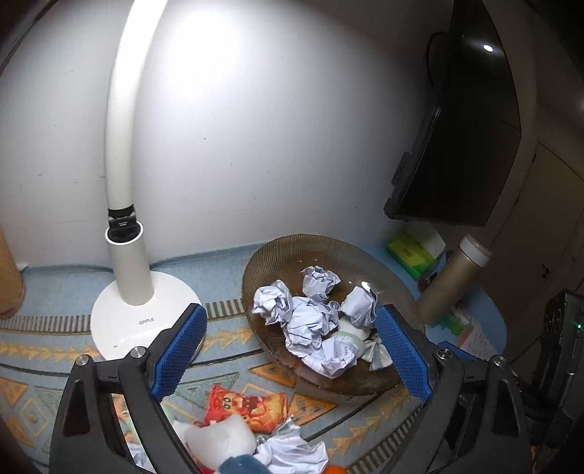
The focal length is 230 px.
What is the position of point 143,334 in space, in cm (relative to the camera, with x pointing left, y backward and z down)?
(17.0, -20.6, 10.7)

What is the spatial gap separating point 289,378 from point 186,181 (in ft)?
0.914

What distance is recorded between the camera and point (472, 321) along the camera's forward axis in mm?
397

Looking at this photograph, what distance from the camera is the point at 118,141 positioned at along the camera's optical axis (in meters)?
0.130

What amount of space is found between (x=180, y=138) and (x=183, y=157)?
0.99 inches

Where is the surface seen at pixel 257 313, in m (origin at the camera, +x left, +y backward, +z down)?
(0.035, -0.237, 0.078)

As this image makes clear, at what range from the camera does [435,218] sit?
38.8cm

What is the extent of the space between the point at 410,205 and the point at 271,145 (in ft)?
0.771

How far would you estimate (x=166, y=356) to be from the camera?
0.219 ft

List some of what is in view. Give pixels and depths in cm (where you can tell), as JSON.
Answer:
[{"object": "brown ribbed glass plate", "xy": [277, 248]}, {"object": "dark monitor", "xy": [456, 146], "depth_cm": 27.6}, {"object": "red snack packet", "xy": [244, 405], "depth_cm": 17.9}, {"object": "loose paper ball", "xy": [292, 452]}, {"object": "gold flask", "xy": [456, 281], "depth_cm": 31.8}, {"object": "green tissue pack", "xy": [408, 252], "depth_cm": 52.1}]

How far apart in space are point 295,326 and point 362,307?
99mm

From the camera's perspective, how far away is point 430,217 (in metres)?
0.375

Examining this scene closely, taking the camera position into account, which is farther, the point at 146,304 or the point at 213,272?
the point at 213,272

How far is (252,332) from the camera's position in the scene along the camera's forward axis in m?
0.279

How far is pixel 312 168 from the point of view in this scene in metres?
0.333

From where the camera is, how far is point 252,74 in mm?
206

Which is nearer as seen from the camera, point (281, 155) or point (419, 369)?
point (419, 369)

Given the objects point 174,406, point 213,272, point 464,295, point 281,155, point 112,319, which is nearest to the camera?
point 174,406
